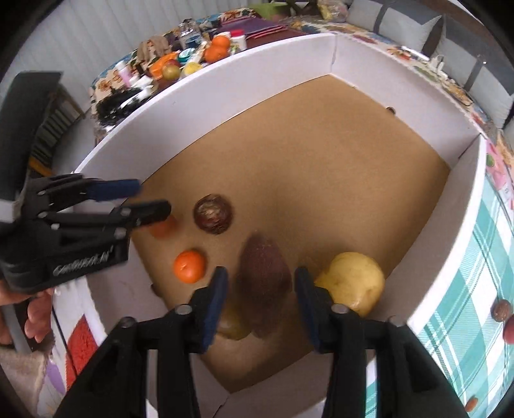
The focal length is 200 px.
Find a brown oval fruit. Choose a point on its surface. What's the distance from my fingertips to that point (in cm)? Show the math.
Where the fingertips would meet: pixel (261, 275), depth: about 12.9 cm
Brown oval fruit: pixel (213, 213), depth: about 19.7 cm
Forward = object depth - fingertip depth = 19.7 - 12.9 = 6.8 cm
Right of the fingertips: about -4.8 cm
Down from the fingertips: about -4.4 cm
Straight-line distance = sqrt(forward^2 + right^2 + down^2) = sqrt(6.8^2 + (-4.8)^2 + (-4.4)^2) = 9.4 cm
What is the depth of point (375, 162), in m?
0.220
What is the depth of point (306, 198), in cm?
21.2
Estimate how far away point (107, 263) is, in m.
0.078
